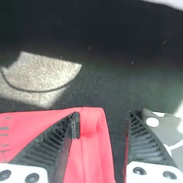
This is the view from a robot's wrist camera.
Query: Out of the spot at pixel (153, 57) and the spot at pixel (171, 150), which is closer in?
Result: spot at pixel (171, 150)
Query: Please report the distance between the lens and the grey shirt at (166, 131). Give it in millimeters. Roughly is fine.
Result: 191
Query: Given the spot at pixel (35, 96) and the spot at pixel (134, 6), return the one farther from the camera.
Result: spot at pixel (134, 6)
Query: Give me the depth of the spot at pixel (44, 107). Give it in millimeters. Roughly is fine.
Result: 201
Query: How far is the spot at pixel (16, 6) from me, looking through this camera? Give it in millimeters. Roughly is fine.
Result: 214
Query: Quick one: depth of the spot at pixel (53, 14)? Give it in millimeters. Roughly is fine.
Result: 218
